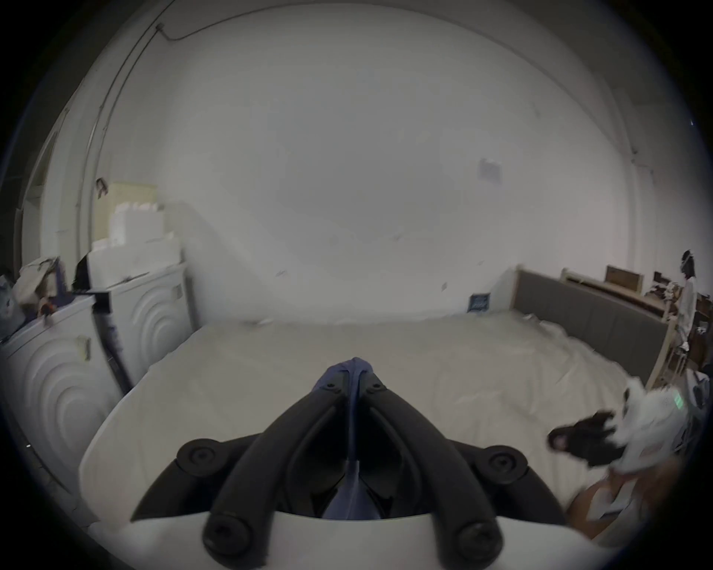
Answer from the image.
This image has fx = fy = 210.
So how far away from us is the spot at [387, 299] in this picture? [mm]
The camera is 1227 mm from the spot at [387, 299].
Give an estimate of the distance between the spot at [223, 179] and the spot at [387, 299]. [mm]
About 1219 mm, straight-line.
Are the camera and the spot at [223, 179] separated by more than 2000 mm?
no
